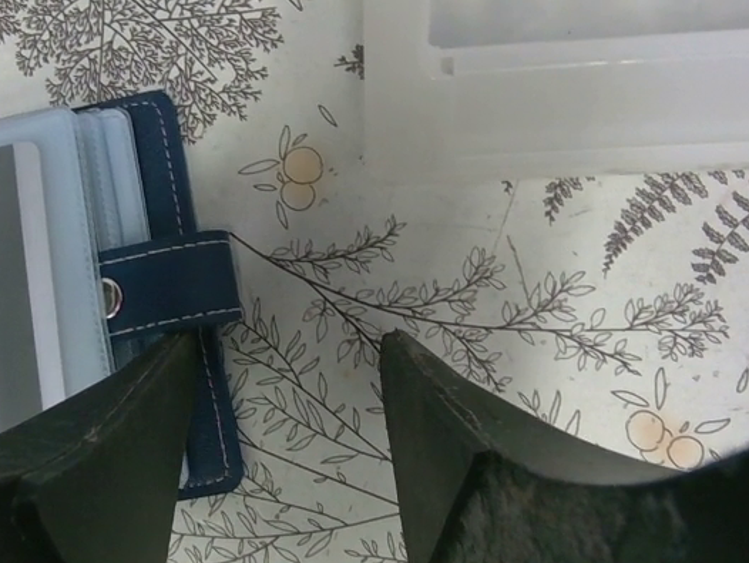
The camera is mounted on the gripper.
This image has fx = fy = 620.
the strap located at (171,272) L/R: left
